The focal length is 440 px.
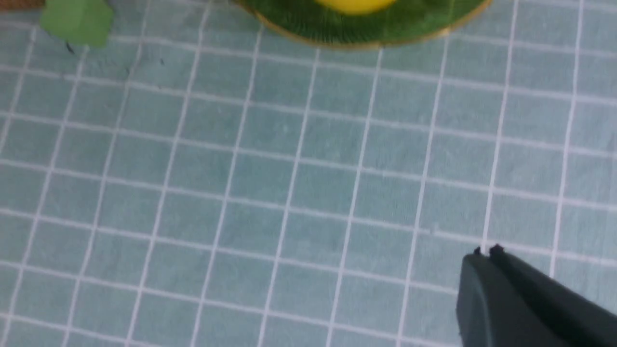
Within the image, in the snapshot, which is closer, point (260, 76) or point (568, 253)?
point (568, 253)

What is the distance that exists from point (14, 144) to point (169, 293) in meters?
0.180

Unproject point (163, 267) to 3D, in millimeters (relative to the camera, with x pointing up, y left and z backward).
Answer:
(-65, 117, -333)

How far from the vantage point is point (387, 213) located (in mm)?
324

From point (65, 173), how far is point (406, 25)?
29.2cm

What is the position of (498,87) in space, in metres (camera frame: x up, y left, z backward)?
(0.071, -0.136, -0.333)

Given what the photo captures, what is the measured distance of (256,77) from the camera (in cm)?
35.2

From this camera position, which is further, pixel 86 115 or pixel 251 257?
pixel 86 115

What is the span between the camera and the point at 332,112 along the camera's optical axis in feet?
1.120

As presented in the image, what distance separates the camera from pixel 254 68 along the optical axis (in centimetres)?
35.3

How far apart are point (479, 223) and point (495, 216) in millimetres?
13

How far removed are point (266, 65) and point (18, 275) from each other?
25.4cm

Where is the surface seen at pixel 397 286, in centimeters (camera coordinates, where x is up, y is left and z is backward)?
(-7.6, -5.7, -31.5)

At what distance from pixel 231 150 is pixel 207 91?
5.3 cm

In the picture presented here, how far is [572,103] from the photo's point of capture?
32.6cm

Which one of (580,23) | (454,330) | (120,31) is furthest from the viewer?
(120,31)

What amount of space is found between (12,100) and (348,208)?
29.4 cm

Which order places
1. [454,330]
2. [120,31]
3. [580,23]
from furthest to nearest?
1. [120,31]
2. [580,23]
3. [454,330]

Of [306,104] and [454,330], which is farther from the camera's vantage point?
[306,104]

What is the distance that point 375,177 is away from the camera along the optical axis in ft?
1.081

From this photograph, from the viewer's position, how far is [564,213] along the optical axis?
313 millimetres

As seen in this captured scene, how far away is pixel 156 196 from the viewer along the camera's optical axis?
341 millimetres

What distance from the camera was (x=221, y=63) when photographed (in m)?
0.357
